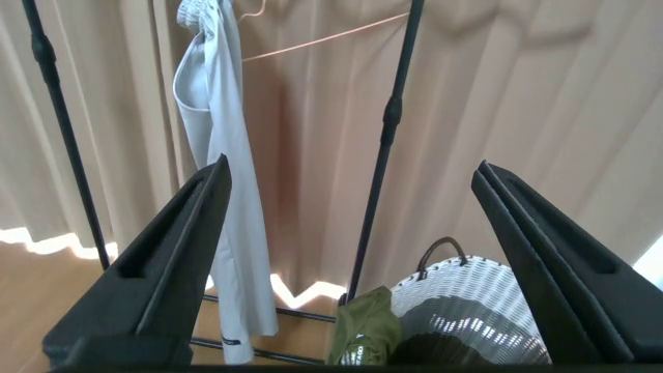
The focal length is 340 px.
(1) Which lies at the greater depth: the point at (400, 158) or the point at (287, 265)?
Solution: the point at (287, 265)
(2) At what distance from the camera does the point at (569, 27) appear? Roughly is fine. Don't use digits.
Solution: seven hundred thirty-one millimetres
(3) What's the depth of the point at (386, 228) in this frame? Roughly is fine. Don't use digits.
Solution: one thousand one hundred seven millimetres
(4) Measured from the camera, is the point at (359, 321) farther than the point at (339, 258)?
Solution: no
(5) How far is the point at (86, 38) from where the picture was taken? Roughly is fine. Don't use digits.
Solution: seven hundred forty-six millimetres
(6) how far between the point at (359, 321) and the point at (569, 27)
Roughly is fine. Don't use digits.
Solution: seven hundred seventy-four millimetres
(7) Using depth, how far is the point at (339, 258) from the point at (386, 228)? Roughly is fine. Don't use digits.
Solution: two hundred twenty-three millimetres
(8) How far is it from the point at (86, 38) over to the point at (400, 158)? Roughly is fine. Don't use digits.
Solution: eight hundred fourteen millimetres
